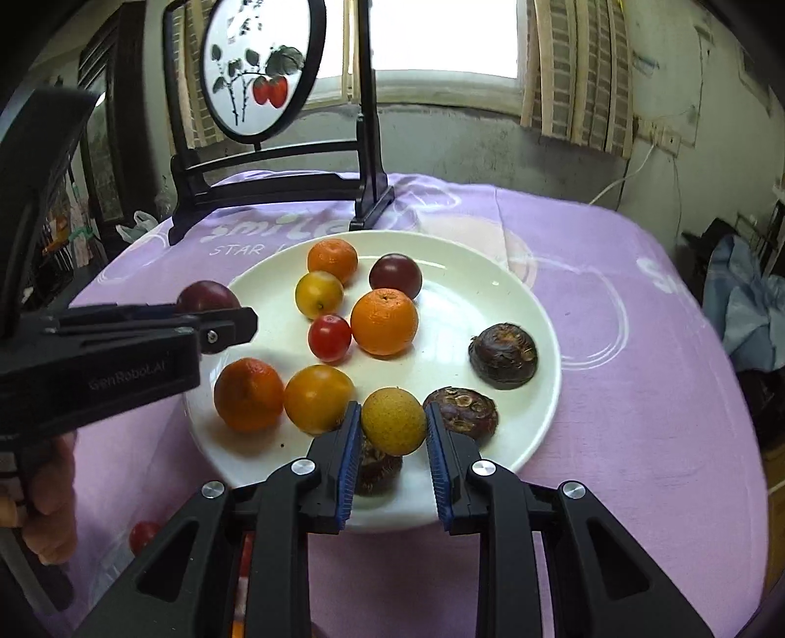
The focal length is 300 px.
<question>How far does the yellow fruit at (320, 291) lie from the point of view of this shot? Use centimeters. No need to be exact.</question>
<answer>It's roughly 21 cm from the lens.</answer>
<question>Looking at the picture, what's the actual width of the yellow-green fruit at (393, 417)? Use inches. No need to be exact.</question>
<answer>Probably around 1 in.</answer>
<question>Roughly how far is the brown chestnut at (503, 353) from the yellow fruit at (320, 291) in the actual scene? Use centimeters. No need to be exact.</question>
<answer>I'd say 13 cm.</answer>
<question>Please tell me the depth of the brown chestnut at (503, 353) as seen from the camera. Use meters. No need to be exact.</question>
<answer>That's 0.18 m.</answer>
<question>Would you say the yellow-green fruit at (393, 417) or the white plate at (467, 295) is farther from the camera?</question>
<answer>That would be the white plate.</answer>
